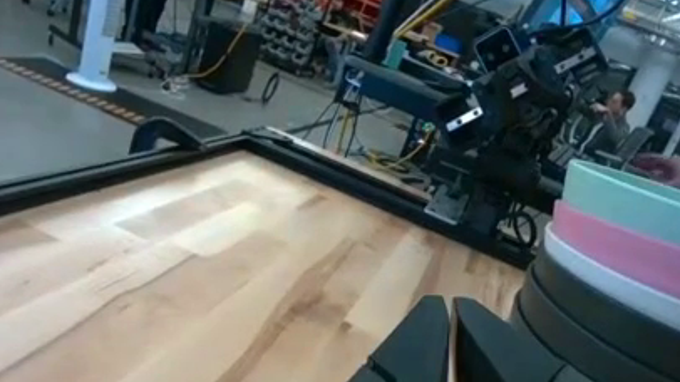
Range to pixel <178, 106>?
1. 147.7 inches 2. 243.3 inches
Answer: 1.
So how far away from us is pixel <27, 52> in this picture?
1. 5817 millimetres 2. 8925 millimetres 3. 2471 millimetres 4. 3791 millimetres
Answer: 4.
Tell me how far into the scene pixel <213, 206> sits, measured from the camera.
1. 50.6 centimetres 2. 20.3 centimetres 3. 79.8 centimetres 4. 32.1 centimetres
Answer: 1.
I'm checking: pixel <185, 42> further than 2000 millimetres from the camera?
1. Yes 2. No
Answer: 1.
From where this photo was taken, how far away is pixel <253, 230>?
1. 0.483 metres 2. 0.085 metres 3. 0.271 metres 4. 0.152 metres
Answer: 1.
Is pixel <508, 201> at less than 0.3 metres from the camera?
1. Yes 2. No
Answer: 2.
